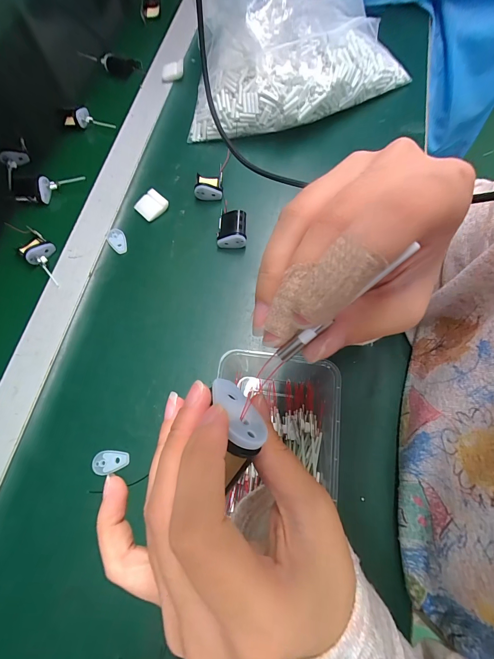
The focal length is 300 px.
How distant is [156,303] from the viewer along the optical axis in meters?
0.361

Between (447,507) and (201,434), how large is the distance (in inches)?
8.93

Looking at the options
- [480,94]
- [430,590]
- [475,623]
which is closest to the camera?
[475,623]

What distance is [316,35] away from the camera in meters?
0.387

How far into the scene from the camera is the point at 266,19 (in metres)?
0.362

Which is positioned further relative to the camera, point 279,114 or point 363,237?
point 279,114

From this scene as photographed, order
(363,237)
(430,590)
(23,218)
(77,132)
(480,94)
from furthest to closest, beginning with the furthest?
(480,94), (77,132), (23,218), (430,590), (363,237)

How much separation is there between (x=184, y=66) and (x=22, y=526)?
2.112 ft

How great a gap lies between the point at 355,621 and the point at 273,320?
127mm

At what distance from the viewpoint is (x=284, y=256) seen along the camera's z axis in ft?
0.359

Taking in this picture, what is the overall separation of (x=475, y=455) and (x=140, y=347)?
0.321 meters

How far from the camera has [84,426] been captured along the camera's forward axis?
12.48 inches

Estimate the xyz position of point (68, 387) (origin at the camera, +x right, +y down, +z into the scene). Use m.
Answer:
(-0.198, 0.064, 0.331)

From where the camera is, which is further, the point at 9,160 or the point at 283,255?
the point at 9,160

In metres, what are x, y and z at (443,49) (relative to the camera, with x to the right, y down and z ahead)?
(0.369, -0.527, 0.564)

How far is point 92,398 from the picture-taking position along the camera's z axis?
327mm

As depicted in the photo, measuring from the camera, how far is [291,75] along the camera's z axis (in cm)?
38.6

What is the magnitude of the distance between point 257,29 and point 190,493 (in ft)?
1.640

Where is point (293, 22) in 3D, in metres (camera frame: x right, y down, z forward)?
(0.057, -0.375, 0.367)

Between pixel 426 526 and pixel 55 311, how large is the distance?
43.0 centimetres

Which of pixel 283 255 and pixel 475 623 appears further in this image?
pixel 475 623

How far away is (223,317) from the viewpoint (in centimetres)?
35.2

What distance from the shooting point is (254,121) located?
416mm
